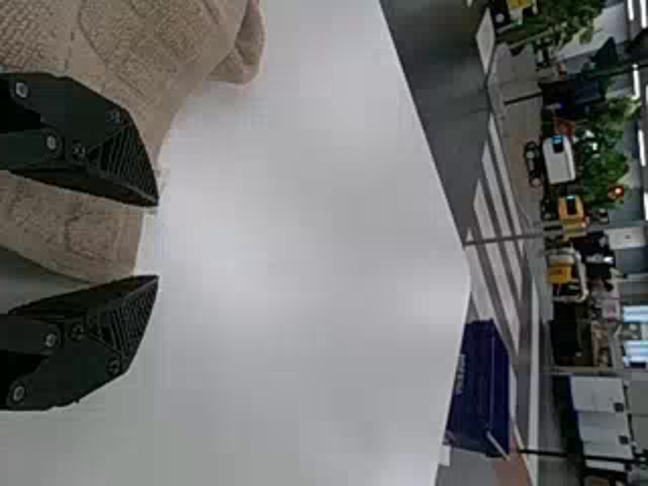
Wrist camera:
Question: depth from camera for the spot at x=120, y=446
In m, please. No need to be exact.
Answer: 0.21m.

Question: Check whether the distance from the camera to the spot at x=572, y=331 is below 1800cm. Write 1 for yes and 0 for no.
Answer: 1

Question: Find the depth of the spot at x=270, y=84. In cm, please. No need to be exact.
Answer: 34cm.

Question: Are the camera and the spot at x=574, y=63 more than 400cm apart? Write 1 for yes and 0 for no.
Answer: 1

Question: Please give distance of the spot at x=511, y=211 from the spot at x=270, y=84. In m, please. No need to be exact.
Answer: 6.54m.

